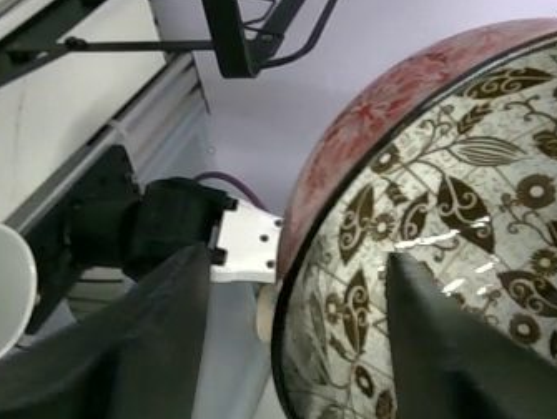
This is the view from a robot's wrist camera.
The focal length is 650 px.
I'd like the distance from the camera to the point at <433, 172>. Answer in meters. 0.162 meters
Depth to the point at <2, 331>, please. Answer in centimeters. 40.3 centimeters
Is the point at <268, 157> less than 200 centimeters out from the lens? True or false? true
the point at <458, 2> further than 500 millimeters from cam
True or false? true
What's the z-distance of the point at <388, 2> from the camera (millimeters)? 683 millimeters
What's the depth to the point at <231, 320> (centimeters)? 96.4 centimeters
